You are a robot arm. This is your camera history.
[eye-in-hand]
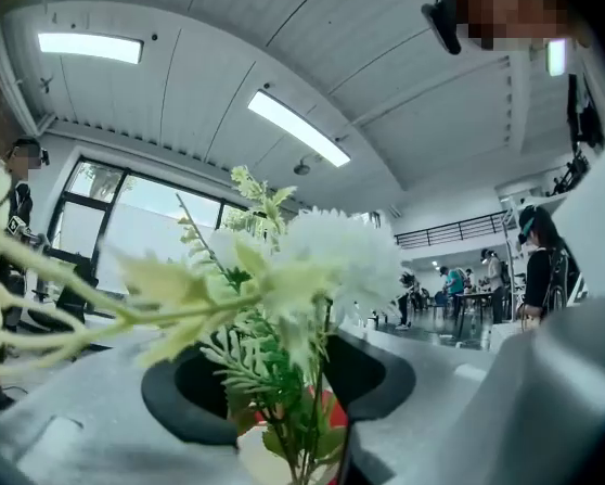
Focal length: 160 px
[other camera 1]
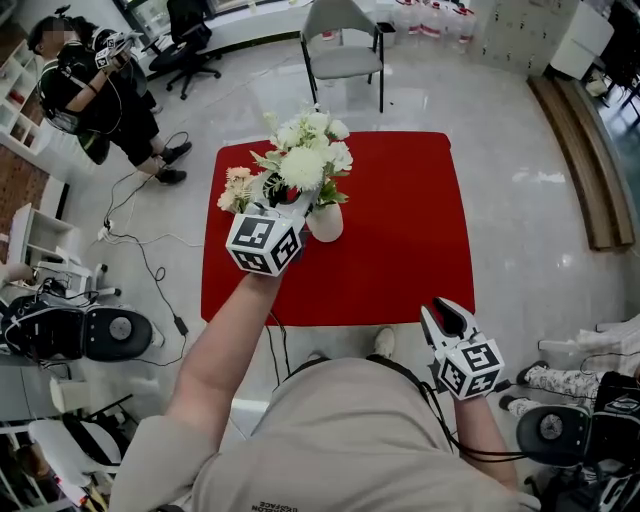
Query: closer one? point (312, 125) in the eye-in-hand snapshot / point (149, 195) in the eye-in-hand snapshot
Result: point (312, 125) in the eye-in-hand snapshot
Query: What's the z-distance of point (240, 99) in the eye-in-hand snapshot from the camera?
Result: 1.29 m
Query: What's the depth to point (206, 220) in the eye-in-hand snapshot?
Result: 2.42 m
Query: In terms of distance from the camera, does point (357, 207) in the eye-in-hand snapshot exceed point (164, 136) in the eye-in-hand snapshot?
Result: yes
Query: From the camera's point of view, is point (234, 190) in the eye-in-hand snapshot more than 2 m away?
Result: yes
